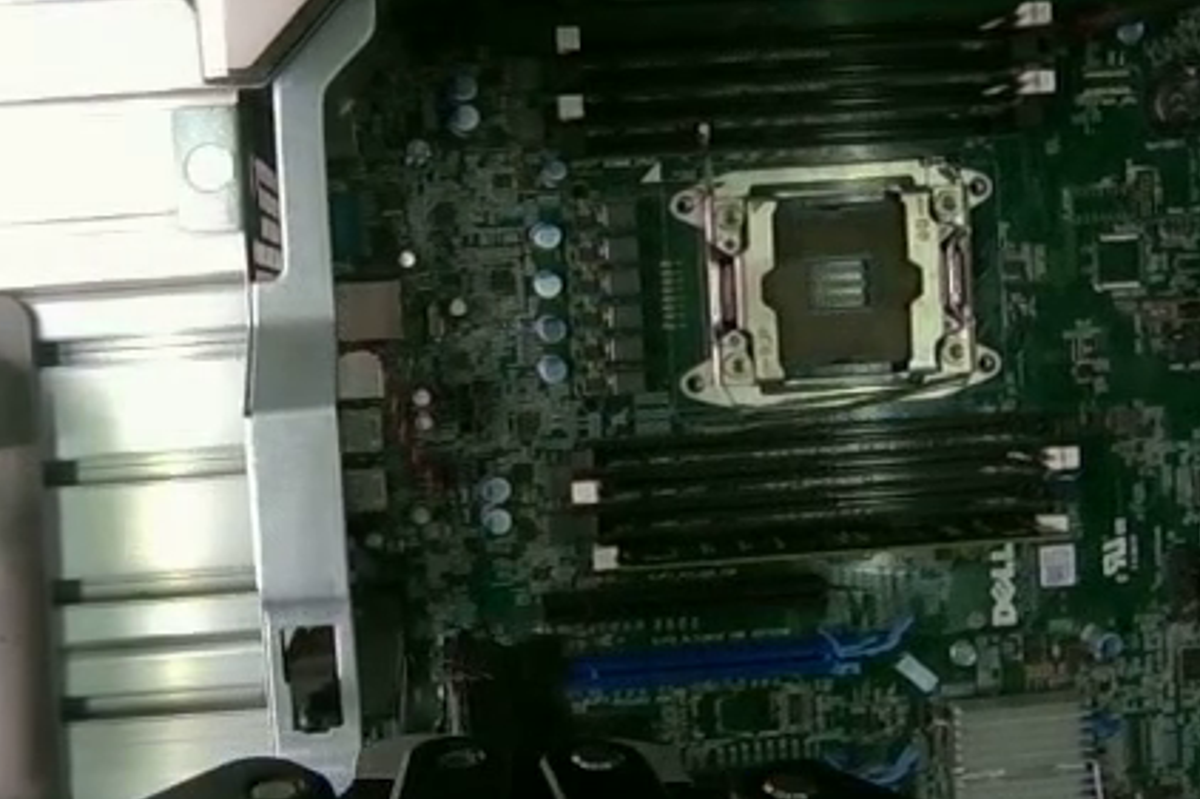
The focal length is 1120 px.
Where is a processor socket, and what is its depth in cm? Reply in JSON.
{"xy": [837, 260], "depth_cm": 35.0}
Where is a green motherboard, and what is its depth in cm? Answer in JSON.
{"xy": [851, 496], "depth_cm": 35.3}
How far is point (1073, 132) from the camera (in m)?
0.353
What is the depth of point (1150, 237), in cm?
35.4
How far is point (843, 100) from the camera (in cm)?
34.9
